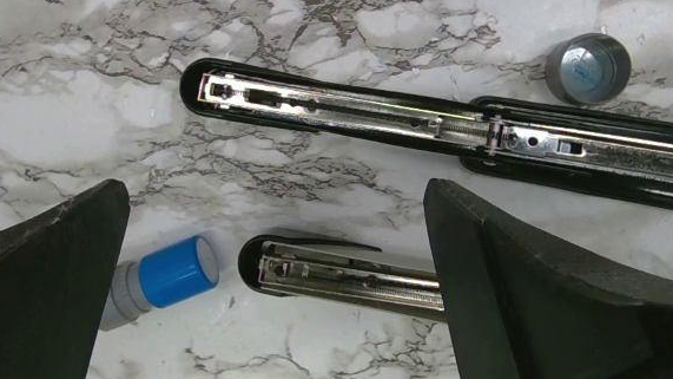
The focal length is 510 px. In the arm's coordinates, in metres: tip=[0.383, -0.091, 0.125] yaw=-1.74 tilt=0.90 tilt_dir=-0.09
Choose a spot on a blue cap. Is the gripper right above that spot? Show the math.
Blue cap: pixel (178, 270)
Spot straight below the gripper: (309, 169)
Error right in the image ~ -0.061 m
Error up in the image ~ -0.047 m
Image right, in the arm's axes = (cos(yaw), sin(yaw)) = (cos(-1.74), sin(-1.74)) = (-0.168, -0.986)
Image up, in the arm's axes = (-sin(yaw), cos(yaw)) = (0.986, -0.168)
Move = error right * image right + error up * image up = -0.061 * (-0.168, -0.986) + (-0.047) * (0.986, -0.168) = (-0.036, 0.068) m
Goal = tip + move = (0.383, -0.091) + (-0.036, 0.068) = (0.347, -0.023) m
Length of the move = sqrt((-0.036)**2 + 0.068**2) = 0.077 m
Lined up (within 0.02 m)? 0.077 >= 0.02, so no
